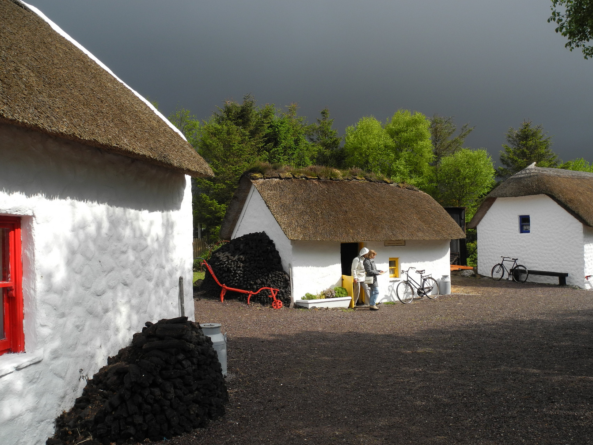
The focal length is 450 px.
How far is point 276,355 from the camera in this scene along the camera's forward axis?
7.13 metres

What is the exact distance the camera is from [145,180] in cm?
550

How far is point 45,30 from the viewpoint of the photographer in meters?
5.69

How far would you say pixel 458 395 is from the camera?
518cm

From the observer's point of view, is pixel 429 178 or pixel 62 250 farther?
pixel 429 178

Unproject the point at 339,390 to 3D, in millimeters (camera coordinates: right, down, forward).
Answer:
(528, 2053, 5460)

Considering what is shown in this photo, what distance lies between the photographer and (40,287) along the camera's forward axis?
384 centimetres

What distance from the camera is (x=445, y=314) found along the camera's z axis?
11254 millimetres

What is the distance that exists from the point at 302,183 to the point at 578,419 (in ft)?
34.3

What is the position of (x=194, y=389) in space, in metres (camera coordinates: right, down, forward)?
(-1.00, 1.64, 4.39)

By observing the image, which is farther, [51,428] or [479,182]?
[479,182]

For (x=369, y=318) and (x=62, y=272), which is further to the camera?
(x=369, y=318)

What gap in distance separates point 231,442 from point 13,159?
3.04m

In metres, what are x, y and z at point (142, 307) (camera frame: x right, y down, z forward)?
(-1.87, 1.03, 5.46)

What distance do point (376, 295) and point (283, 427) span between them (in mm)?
8535

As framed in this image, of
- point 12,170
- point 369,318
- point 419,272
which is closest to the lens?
point 12,170

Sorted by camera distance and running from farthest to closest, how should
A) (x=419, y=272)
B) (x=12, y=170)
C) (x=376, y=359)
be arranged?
(x=419, y=272) → (x=376, y=359) → (x=12, y=170)

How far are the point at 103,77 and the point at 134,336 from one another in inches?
138

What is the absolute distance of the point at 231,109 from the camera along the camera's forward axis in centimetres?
3051

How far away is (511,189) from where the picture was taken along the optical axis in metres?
19.1

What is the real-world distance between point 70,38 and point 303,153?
27107 millimetres

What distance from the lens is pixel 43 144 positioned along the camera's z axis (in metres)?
3.91

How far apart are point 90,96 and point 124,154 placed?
2.84ft
